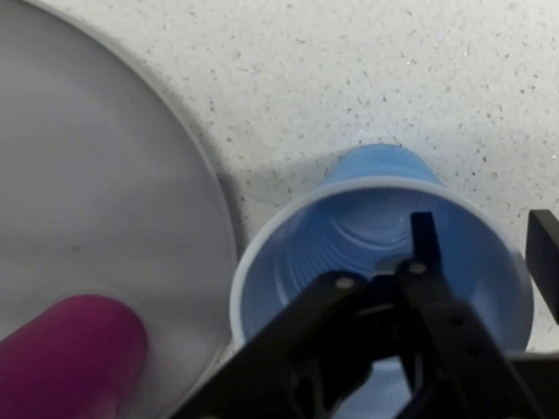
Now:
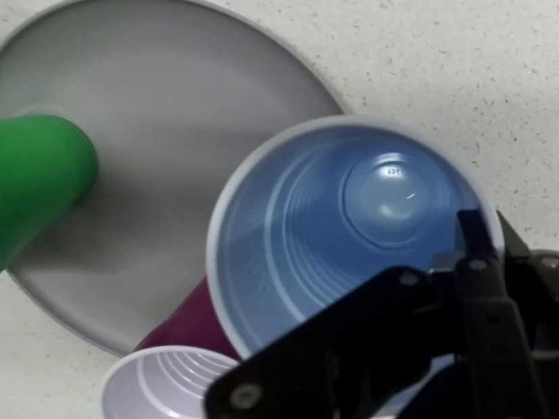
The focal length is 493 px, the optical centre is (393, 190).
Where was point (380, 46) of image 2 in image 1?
[223, 36]
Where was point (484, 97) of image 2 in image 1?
[357, 95]
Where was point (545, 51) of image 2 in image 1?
[424, 36]
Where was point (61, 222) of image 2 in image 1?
out of view
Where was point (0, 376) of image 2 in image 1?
out of view
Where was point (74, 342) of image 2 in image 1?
out of view
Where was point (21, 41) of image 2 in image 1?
out of view
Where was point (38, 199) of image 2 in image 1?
out of view
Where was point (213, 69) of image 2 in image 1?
[15, 71]
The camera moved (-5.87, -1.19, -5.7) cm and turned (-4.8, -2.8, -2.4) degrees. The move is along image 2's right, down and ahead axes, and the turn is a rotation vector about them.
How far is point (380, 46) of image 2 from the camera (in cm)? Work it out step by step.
In image 1: (223, 36)
Lens distortion: small
Corrected for the turn = (223, 36) rotated by (4.8, 2.8, 2.4) degrees = (252, -15)
Disparity in x = 252 - 380 = -128 px
Pixels from centre = 252 - 393 = -141 px
Depth = (focal length * move right - pixels from centre * move ahead) / disparity = (493 * (-5.87) - (-141) * (-5.7)) / (-128) = (-2893.91 - 803.7) / (-128) = -3697.61 / (-128) = 28.9 cm
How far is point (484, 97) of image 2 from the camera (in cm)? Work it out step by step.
In image 1: (357, 95)
Lens distortion: small
Corrected for the turn = (357, 95) rotated by (4.8, 2.8, 2.4) degrees = (386, 51)
Disparity in x = 386 - 484 = -98 px
Pixels from centre = 386 - 393 = -7 px
Depth = (focal length * move right - pixels from centre * move ahead) / disparity = (493 * (-5.87) - (-7) * (-5.7)) / (-98) = (-2893.91 - 39.9) / (-98) = -2933.81 / (-98) = 29.9 cm
